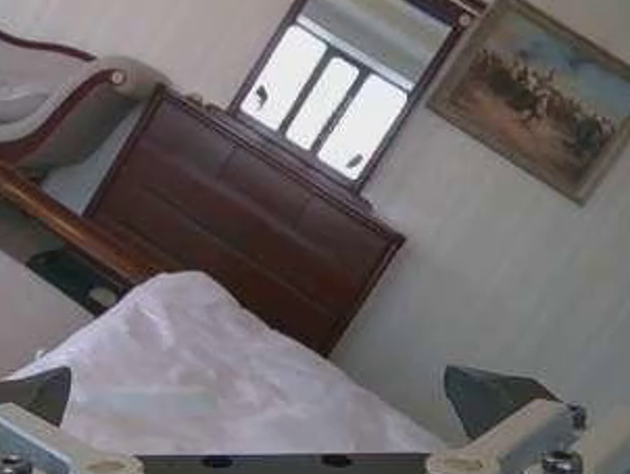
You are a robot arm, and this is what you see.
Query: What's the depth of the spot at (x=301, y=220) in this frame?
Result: 3.31 m.
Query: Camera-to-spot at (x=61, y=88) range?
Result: 3.02 m.
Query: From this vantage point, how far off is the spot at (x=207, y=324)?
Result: 1.54 m.
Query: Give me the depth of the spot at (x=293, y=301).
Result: 3.35 m.
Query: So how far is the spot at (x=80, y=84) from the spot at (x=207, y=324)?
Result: 1.77 m.
